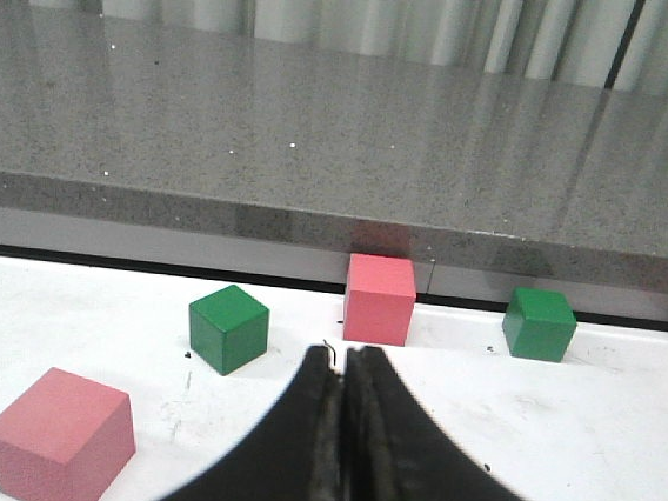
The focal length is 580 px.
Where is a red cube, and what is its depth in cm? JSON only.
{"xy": [59, 443], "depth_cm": 34.1}
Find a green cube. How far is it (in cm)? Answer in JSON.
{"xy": [228, 324], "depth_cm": 46.4}
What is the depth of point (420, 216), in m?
0.56
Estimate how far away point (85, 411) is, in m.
0.36
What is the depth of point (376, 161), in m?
0.66
